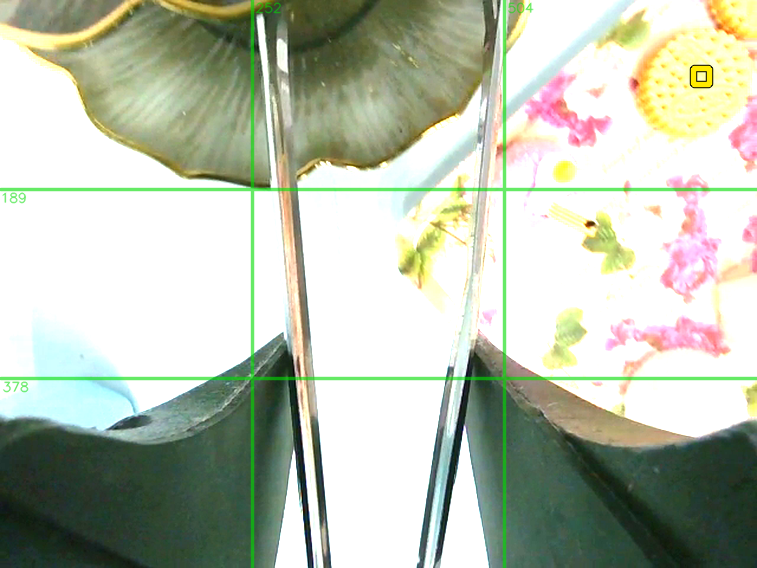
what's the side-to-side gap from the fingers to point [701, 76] right by 147 mm
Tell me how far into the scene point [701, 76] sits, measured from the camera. approx. 209 mm
